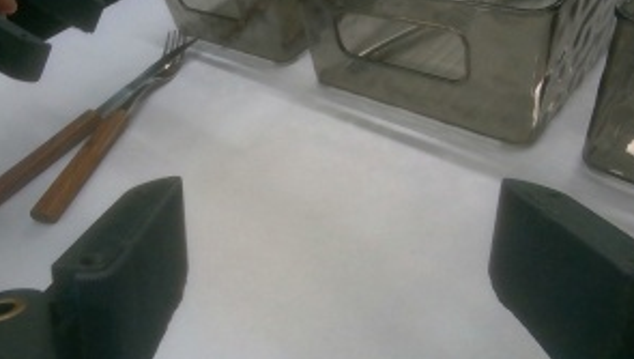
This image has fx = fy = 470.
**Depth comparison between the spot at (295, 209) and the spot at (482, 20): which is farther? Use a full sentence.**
Given the spot at (295, 209) and the spot at (482, 20), the farther one from the lens is the spot at (295, 209).

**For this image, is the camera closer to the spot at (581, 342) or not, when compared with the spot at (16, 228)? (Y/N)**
Y

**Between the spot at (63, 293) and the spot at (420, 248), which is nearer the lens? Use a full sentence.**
Between the spot at (63, 293) and the spot at (420, 248), the nearer to the camera turns out to be the spot at (63, 293).

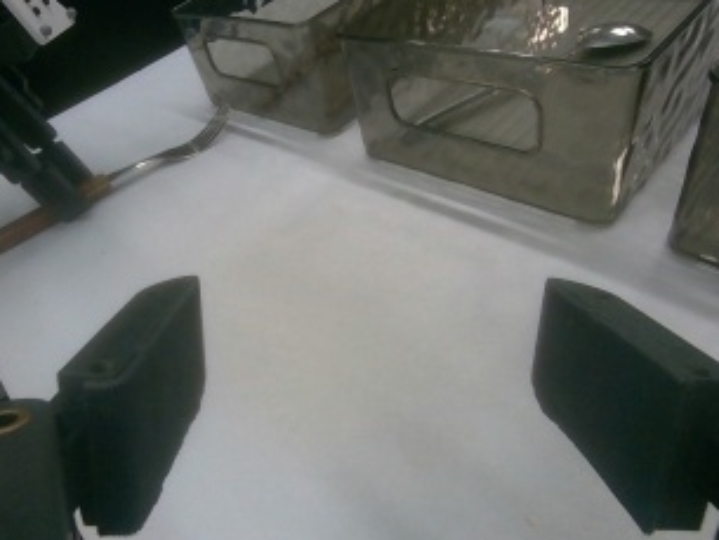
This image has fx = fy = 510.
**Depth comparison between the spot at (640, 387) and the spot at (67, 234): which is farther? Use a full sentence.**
Given the spot at (640, 387) and the spot at (67, 234), the farther one from the lens is the spot at (67, 234).

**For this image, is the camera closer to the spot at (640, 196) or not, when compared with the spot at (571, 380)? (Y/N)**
N

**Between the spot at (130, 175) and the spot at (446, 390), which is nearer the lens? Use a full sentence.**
Between the spot at (130, 175) and the spot at (446, 390), the nearer to the camera turns out to be the spot at (446, 390).

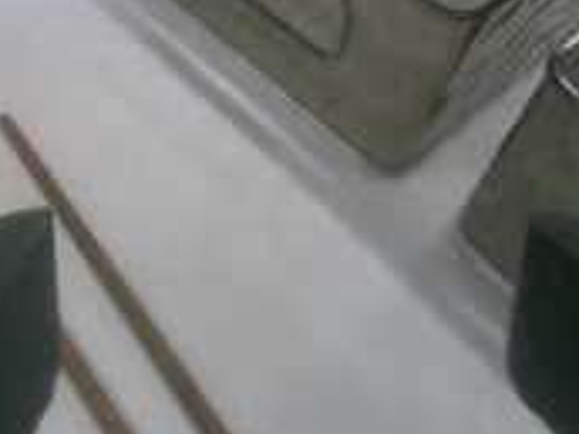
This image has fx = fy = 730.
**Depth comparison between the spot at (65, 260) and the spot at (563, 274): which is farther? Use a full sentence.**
Given the spot at (65, 260) and the spot at (563, 274), the farther one from the lens is the spot at (65, 260).

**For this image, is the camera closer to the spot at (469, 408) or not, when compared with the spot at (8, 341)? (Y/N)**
N

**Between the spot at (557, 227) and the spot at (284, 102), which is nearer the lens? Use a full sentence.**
Between the spot at (557, 227) and the spot at (284, 102), the nearer to the camera turns out to be the spot at (557, 227).

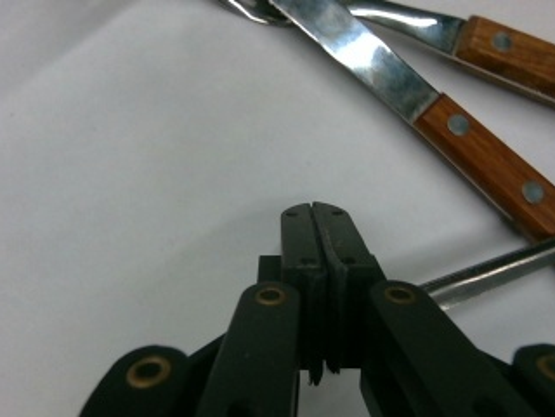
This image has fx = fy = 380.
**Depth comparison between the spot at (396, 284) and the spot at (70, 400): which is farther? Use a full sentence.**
Given the spot at (396, 284) and the spot at (70, 400), the farther one from the lens is the spot at (70, 400).

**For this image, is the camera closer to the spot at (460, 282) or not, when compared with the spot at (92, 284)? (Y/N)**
Y

